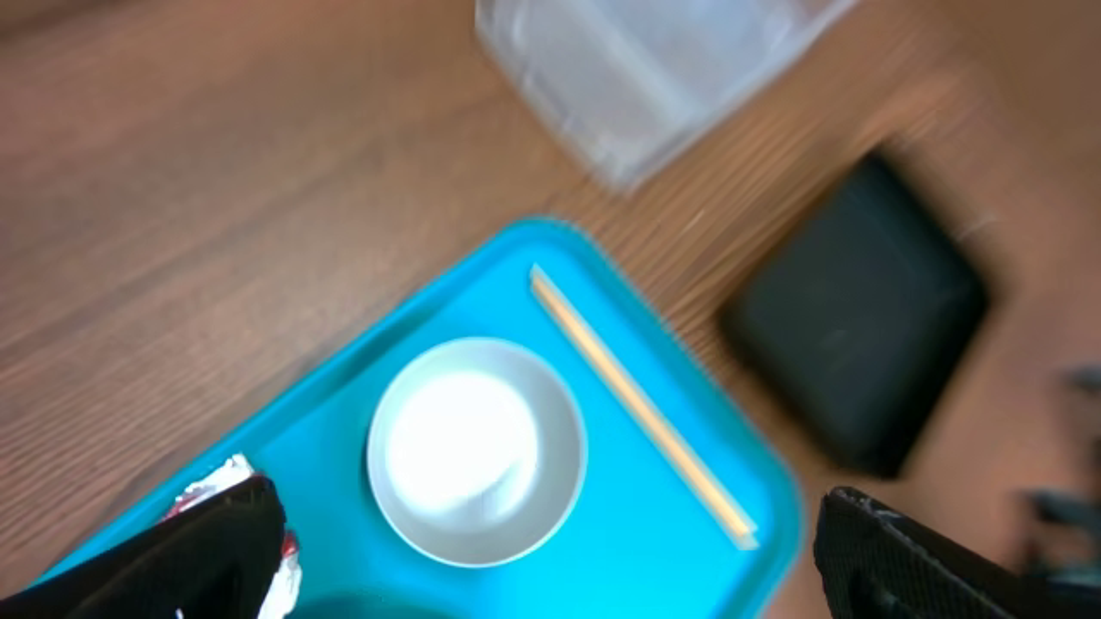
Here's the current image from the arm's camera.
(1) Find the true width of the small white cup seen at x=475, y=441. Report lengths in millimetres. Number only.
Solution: 122
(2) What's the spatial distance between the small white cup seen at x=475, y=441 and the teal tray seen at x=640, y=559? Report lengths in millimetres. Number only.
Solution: 138
